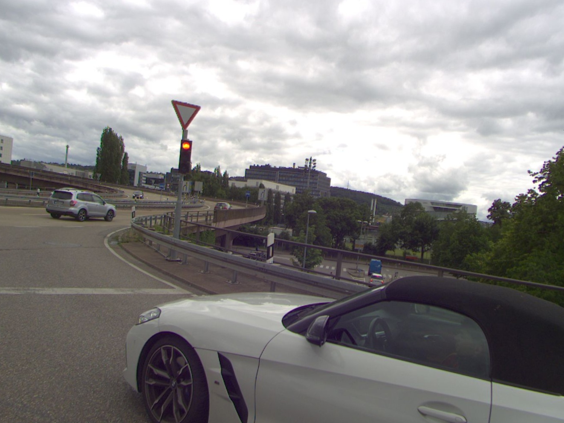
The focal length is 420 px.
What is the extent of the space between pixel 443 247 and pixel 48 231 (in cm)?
5317

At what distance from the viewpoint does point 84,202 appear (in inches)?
957

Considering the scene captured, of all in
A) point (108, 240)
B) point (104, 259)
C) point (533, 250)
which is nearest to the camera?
point (104, 259)

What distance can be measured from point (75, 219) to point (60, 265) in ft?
51.9

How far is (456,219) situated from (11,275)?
62647mm

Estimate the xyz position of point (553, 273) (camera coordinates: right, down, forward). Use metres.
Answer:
(9.62, 2.12, 14.48)

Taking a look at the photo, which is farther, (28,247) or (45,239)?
(45,239)

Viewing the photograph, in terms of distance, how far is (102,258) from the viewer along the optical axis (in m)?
11.5

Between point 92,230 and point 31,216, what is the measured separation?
6625mm

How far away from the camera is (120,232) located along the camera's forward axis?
20800 mm

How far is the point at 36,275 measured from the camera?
7.94 m

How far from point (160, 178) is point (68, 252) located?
42.3 meters

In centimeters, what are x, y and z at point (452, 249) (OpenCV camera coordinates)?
(2124, 450, 5152)

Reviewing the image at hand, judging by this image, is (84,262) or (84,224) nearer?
(84,262)

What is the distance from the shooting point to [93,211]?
25.0m

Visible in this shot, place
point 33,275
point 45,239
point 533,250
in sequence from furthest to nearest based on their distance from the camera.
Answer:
1. point 533,250
2. point 45,239
3. point 33,275

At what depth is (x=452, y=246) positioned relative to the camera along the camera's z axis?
2012 inches

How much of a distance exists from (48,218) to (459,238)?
45279 mm

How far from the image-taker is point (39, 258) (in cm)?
1007

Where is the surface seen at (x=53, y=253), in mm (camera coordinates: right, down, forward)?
(-5848, 1060, 10989)

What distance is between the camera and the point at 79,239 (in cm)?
1550

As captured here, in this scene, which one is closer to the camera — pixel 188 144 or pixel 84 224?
pixel 188 144

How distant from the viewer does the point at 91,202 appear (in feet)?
82.6
